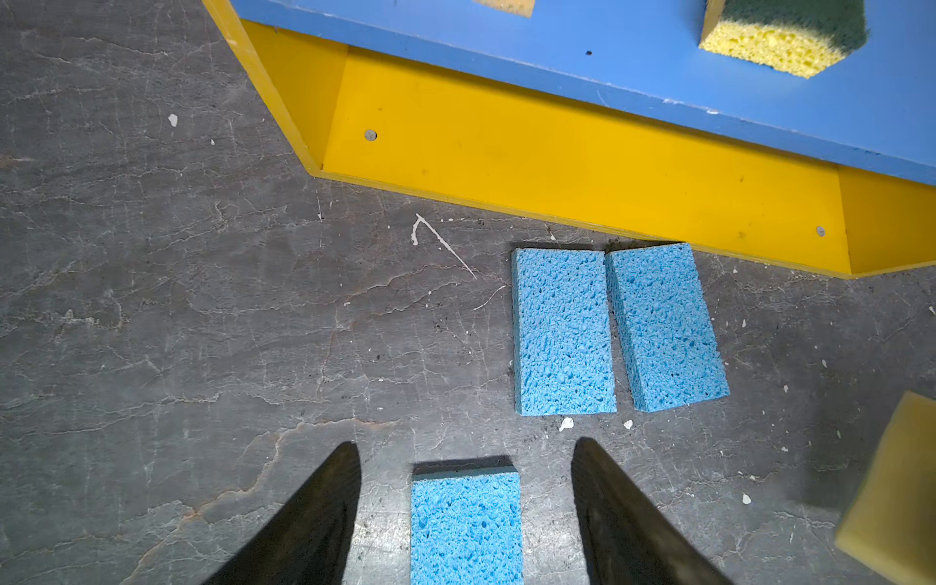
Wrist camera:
[request] If a pointer landed on the blue sponge at (661,311) when it was meant for the light-blue sponge at (466,541), which direction would correct it, left or right?
[reply] left
[request] Relative to the blue sponge at (661,311), is a leftward gripper move in the camera view a move away from or toward it?
[reply] away from
